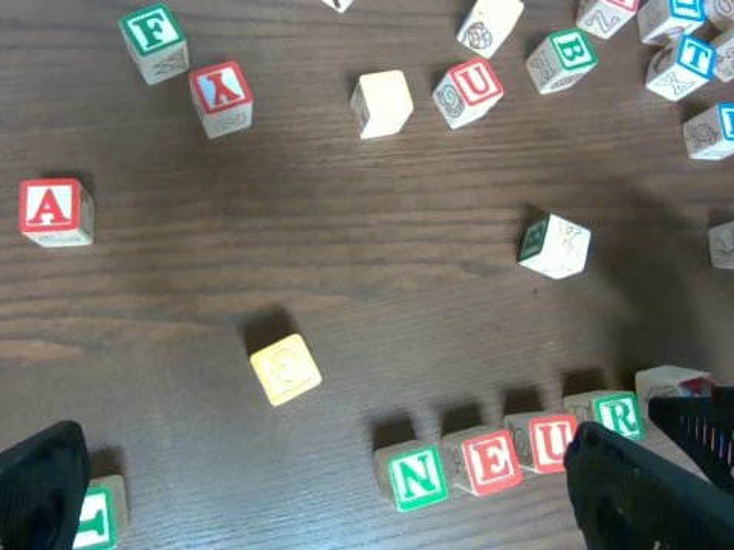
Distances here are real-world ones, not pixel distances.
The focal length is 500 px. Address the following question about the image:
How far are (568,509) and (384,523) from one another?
121mm

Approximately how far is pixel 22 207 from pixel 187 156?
9.9 cm

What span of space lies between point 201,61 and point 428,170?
17.0 cm

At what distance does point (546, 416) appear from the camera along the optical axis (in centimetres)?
30.2

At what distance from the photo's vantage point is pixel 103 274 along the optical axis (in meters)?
0.280

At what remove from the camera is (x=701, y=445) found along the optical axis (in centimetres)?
29.9

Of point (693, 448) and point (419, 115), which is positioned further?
point (419, 115)

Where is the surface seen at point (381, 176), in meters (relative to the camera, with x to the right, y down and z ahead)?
(0.009, -0.067, 0.338)

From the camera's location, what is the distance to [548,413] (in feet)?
1.088

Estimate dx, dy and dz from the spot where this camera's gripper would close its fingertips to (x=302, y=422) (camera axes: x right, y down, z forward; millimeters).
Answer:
(-30, 54, 198)

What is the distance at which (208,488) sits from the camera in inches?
10.72

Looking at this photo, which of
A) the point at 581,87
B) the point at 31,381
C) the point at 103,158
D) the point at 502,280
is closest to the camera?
the point at 31,381

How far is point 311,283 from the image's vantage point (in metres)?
0.311

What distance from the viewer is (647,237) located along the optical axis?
0.382 m

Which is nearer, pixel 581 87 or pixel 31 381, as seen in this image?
pixel 31 381

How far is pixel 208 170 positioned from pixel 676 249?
34.1cm

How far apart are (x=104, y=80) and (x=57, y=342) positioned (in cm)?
16.9

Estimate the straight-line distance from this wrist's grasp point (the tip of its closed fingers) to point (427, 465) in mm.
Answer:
199

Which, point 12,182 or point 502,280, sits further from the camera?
point 502,280

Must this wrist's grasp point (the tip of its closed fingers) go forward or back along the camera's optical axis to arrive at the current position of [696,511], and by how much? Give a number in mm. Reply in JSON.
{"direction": "back", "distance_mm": 28}

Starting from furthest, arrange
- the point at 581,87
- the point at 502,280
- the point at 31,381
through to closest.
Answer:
the point at 581,87 → the point at 502,280 → the point at 31,381

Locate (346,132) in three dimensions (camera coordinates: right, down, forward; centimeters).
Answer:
(-1.5, -9.7, 33.9)

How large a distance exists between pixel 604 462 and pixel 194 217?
0.884ft

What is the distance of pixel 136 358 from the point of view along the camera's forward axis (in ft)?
0.906

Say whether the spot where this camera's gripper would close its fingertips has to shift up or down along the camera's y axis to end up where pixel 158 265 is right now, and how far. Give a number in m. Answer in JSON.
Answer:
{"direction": "up", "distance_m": 0.040}

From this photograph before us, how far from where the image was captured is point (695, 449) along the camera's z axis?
30.1cm

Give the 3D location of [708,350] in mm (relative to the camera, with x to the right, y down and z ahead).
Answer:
(243, 54, 375)
